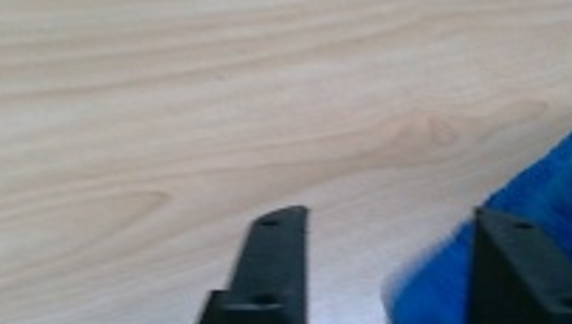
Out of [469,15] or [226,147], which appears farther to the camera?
[469,15]

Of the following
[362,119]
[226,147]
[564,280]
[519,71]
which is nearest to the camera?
[564,280]

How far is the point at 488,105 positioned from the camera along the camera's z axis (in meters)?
0.24

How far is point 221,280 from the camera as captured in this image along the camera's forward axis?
6.55 inches

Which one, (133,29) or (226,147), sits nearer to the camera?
(226,147)

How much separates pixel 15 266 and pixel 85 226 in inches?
0.80

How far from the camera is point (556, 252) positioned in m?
0.08

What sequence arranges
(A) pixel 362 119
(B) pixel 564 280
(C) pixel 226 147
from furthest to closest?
1. (A) pixel 362 119
2. (C) pixel 226 147
3. (B) pixel 564 280

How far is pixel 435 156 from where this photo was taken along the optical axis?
0.22 meters

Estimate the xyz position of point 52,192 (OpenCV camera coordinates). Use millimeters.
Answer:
(-65, 9, 176)

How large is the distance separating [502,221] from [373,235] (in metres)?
0.09

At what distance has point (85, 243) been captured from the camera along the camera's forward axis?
0.547 ft

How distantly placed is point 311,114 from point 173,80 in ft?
0.16

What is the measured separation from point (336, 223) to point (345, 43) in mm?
93

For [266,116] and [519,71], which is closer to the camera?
[266,116]

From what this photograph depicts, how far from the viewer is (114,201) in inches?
7.01

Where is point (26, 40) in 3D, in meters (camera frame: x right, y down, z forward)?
(-0.086, -0.040, 0.217)

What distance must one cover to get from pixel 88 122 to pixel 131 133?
0.043 feet

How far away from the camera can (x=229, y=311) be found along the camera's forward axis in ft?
0.24

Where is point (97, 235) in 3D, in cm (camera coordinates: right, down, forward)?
(-5.1, 2.0, 16.9)

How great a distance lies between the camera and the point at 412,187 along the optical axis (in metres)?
0.20

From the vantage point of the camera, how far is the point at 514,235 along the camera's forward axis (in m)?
0.09

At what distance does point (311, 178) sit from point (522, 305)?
0.12 m
